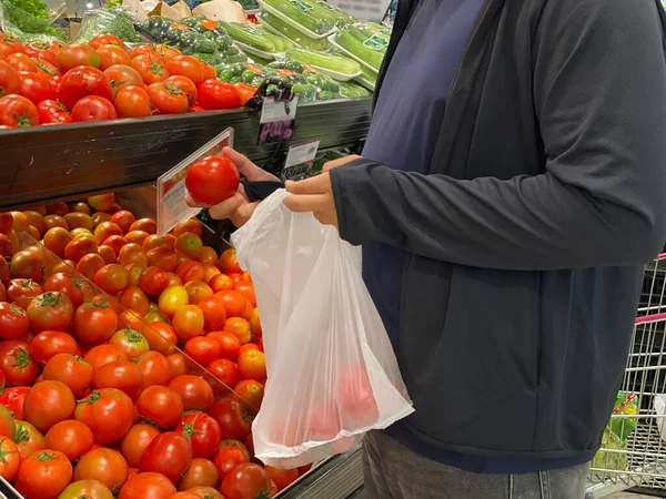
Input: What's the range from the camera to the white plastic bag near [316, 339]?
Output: Seen from the camera, the white plastic bag near [316, 339] lies at a depth of 130.8 cm.
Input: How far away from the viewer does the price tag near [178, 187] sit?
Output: The price tag near [178, 187] is at a depth of 152.8 cm.
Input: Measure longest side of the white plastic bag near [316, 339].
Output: Measured along its longest side, the white plastic bag near [316, 339] is about 33.3 cm.
